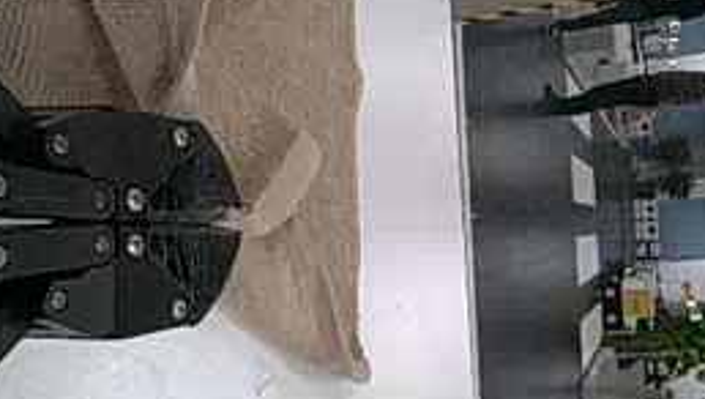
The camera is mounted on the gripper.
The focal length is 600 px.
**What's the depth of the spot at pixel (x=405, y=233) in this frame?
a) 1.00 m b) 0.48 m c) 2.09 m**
b

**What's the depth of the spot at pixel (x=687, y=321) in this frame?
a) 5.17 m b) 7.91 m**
b

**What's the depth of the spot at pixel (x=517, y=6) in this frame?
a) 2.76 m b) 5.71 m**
a

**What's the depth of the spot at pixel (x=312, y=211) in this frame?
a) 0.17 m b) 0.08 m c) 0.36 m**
c

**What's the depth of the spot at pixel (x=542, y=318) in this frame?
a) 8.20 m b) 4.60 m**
b

